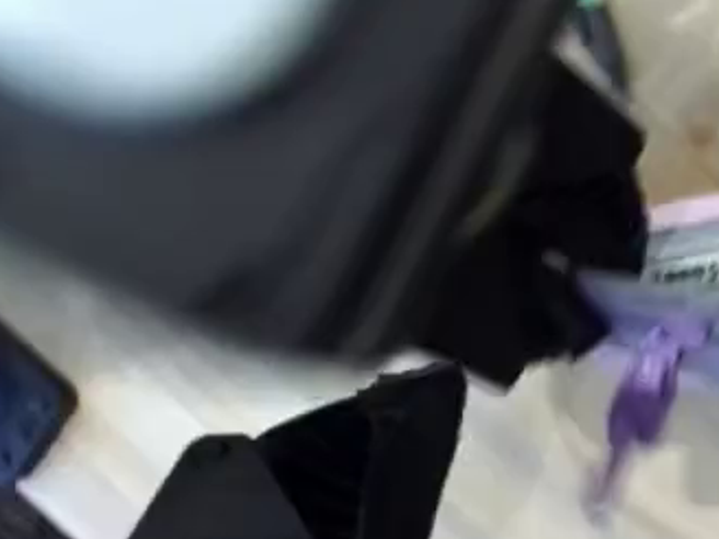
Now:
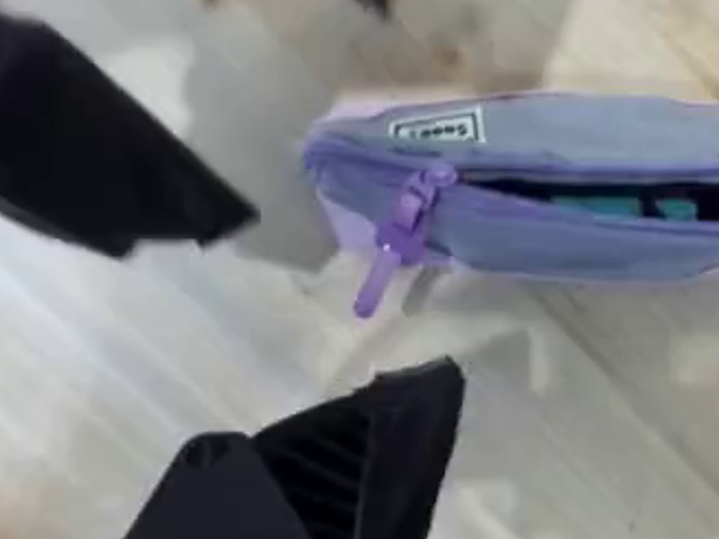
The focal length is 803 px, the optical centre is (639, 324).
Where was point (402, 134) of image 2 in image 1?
[644, 278]
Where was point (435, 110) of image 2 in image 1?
[685, 238]
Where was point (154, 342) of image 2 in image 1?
hidden
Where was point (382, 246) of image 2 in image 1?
[629, 425]
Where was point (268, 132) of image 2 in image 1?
hidden
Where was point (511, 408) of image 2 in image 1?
out of view
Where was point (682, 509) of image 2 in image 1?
out of view
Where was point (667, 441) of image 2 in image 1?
out of view
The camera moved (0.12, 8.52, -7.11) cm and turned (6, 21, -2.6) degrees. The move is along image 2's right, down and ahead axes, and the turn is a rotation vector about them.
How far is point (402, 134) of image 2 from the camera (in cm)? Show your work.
Same point in image 1: (644, 278)
Lens distortion: small
With the camera's turn undone = (644, 278) rotated by (-6, -21, 2.6) degrees = (337, 356)
Parallax in y = 356 − 134 = 222 px
Pixels from centre = 356 − 324 = 32 px
Depth = (focal length × move down − pixels from centre × move ahead) ÷ parallax = (803 × 8.52 − 32 × (-7.11)) ÷ 222 = (6841.56 − (-227.52)) ÷ 222 = 7069.08 ÷ 222 = 31.8 cm
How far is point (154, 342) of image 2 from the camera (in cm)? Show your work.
Same point in image 1: hidden, so can't triangulate
Depth ≈ 37.1 cm
